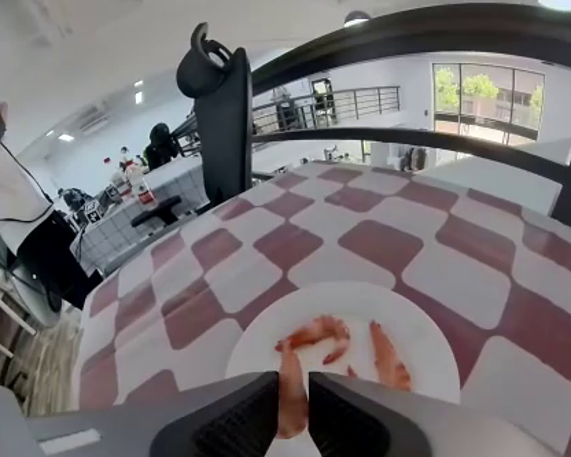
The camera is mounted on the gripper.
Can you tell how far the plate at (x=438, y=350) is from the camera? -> 9.4 cm
